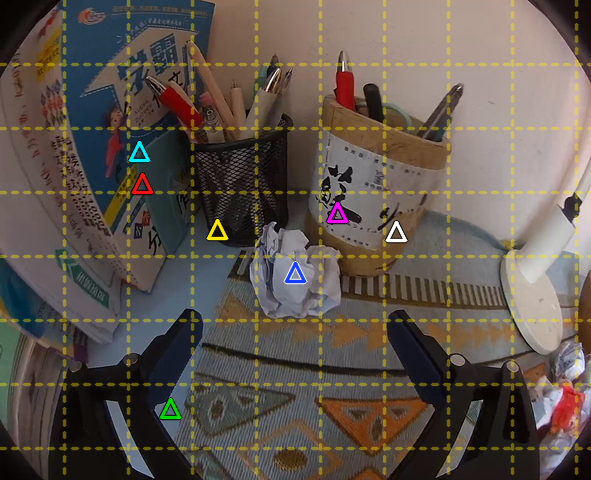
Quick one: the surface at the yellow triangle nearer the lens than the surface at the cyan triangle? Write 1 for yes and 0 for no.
0
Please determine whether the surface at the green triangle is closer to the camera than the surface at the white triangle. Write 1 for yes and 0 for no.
1
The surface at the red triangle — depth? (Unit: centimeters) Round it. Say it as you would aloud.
Twelve centimetres.
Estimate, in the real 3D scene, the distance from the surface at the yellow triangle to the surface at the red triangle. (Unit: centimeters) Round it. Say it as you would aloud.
Eight centimetres.
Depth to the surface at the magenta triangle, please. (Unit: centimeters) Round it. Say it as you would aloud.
Fifteen centimetres.
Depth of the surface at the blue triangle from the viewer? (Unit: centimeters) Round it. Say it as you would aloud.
Thirteen centimetres.
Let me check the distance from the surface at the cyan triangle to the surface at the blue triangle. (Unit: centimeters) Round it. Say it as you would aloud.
Thirteen centimetres.
